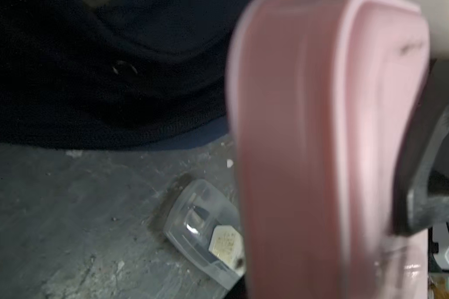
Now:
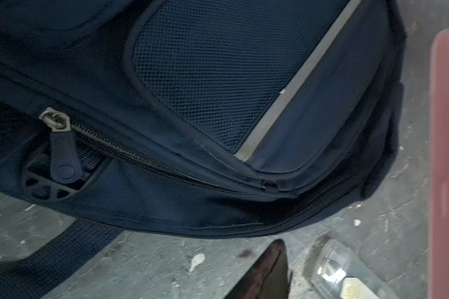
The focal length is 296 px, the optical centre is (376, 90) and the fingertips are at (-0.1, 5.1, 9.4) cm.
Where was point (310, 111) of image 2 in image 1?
out of view
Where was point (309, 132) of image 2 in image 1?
[193, 12]
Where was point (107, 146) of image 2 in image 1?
out of view
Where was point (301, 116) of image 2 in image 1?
out of view
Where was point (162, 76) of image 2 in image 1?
out of view
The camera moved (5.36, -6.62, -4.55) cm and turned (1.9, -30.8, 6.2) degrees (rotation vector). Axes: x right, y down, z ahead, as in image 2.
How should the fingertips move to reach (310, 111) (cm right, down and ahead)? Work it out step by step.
Match in image 1: out of view, so can't triangulate
Estimated depth ≈ 25.3 cm
Right of the camera = (x − centre x) × depth / focal length = (310 − 376) × 25.3 / 296 = -5.6 cm
Down from the camera = (y − centre y) × depth / focal length = (111 − 90) × 25.3 / 296 = 1.8 cm
Offset = (right, down, depth) − fingertips = (-5.6, 1.8, 25.3) − (-0.1, 5.1, 9.4) = (-5.5, -3.3, 15.9) cm
If I closed now, would that point be between the fingertips? no
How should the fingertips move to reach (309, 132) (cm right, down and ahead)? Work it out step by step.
Match in image 1: (193, 12)
Lens distortion: small
Corrected for the turn = (193, 12) rotated by (-1.9, 30.8, -6.2) degrees = (366, 43)
Disparity in y = 43 − 132 = -89 px
Pixels from centre = 43 − 90 = -47 px
Depth = (focal length × move down − pixels from centre × move ahead) / disparity = (296 × (-6.62) − (-47) × (-4.55)) / (-89) = (-1959.52 − 213.85) / (-89) = -2173.37 / (-89) = 24.4 cm
Right of the camera ≈ -5.6 cm
Down from the camera ≈ 3.2 cm
Offset = (right, down, depth) − fingertips = (-5.6, 3.2, 24.4) − (-0.1, 5.1, 9.4) = (-5.5, -1.9, 15.0) cm
If I closed now, would that point be between the fingertips? no
